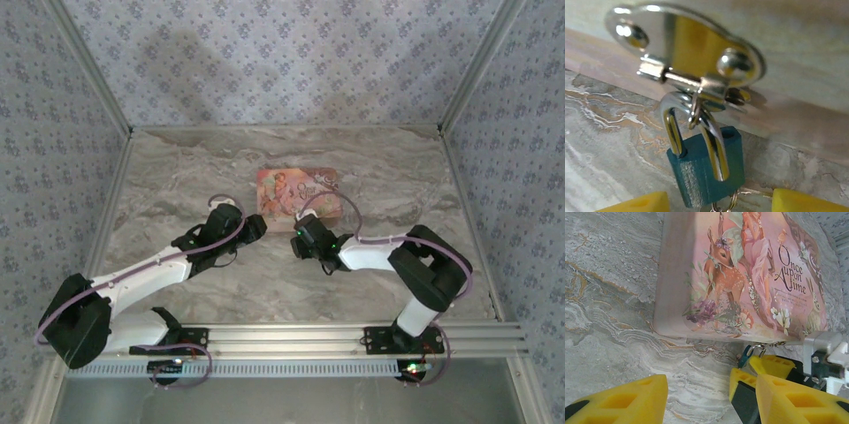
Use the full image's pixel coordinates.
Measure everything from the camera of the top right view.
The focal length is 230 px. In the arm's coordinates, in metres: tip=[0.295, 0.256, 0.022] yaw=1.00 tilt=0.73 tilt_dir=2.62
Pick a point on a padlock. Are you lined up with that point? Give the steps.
Padlock: at (706, 170)
Going straight down, the gripper lands at: (721, 201)
Error right in the image ≈ -0.005 m
Error up in the image ≈ 0.012 m
Image right, in the arm's axes = (cos(yaw), sin(yaw)) = (cos(1.00), sin(1.00)) = (0.540, 0.841)
Image up, in the arm's axes = (-sin(yaw), cos(yaw)) = (-0.841, 0.540)
Move = error right * image right + error up * image up = -0.005 * (0.540, 0.841) + 0.012 * (-0.841, 0.540) = (-0.013, 0.002) m
Goal = tip + move = (0.295, 0.256) + (-0.013, 0.002) = (0.282, 0.258) m
Length of the move = sqrt((-0.013)^2 + 0.002^2) = 0.013 m
Lined up (within 0.02 m)? 0.013 < 0.02, so yes
